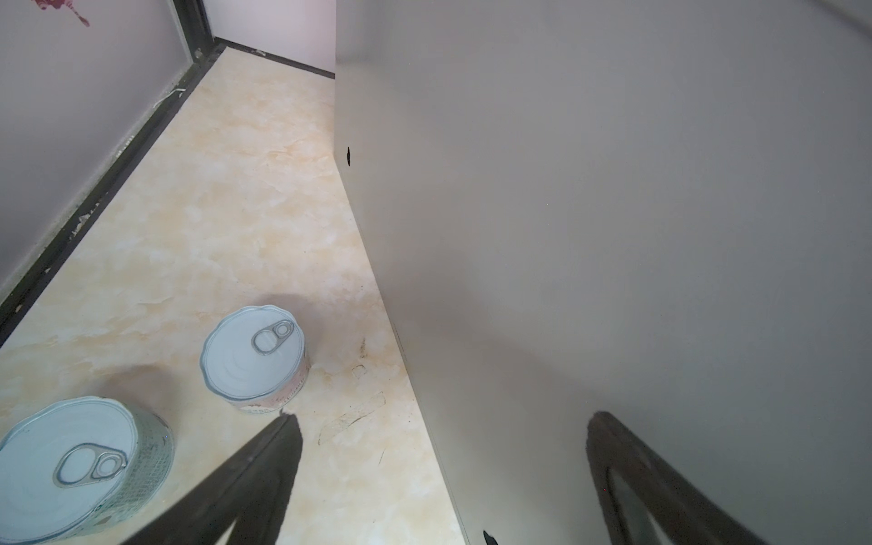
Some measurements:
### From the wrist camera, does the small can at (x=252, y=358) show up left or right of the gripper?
It's left for the small can at (x=252, y=358).

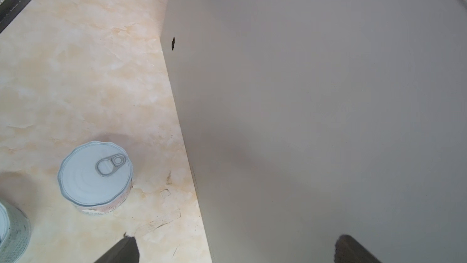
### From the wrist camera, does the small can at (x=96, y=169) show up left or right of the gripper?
It's left for the small can at (x=96, y=169).

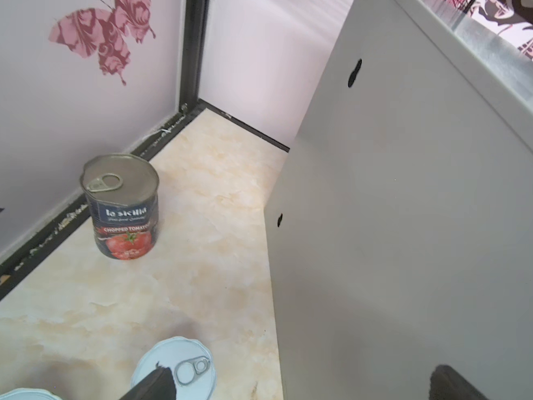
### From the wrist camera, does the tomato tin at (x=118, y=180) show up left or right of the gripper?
It's left for the tomato tin at (x=118, y=180).

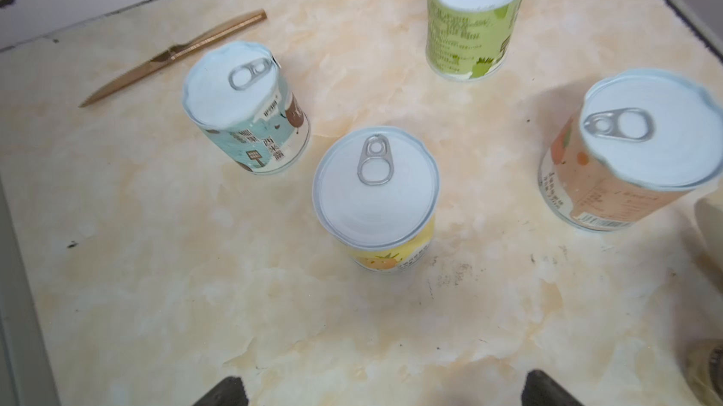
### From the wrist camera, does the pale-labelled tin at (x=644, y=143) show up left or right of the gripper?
It's right for the pale-labelled tin at (x=644, y=143).

